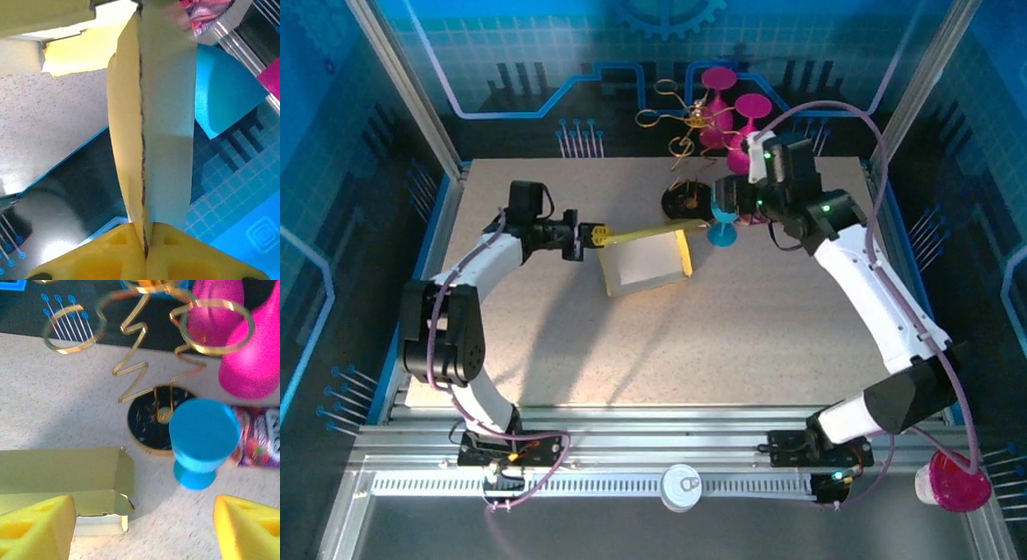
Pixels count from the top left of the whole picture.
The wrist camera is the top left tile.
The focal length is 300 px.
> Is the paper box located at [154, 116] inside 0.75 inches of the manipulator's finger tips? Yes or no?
No.
